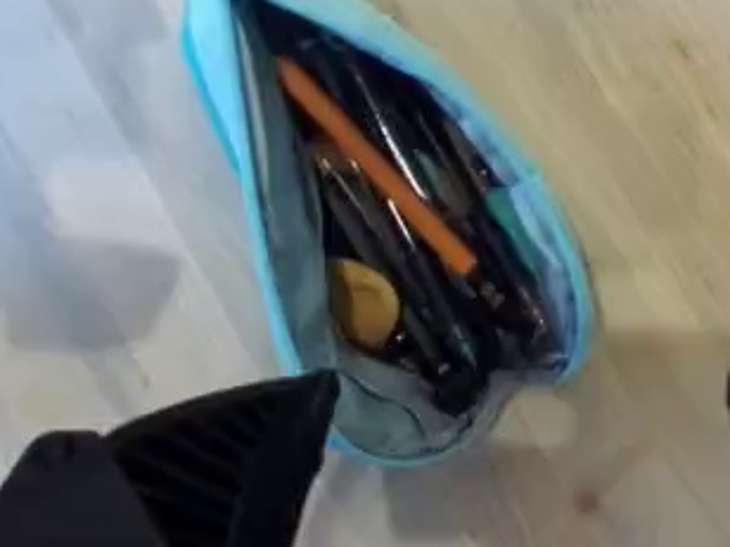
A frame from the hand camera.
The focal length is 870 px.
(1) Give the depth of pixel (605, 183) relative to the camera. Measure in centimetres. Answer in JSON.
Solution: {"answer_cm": 37.7}
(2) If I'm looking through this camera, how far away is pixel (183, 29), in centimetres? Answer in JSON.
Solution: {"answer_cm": 40.2}
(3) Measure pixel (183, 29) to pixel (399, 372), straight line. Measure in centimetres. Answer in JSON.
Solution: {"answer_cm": 17.8}
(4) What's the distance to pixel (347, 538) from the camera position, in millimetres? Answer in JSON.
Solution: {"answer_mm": 390}
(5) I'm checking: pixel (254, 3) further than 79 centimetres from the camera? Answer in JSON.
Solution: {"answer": false}
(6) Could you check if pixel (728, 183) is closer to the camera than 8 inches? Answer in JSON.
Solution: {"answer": false}
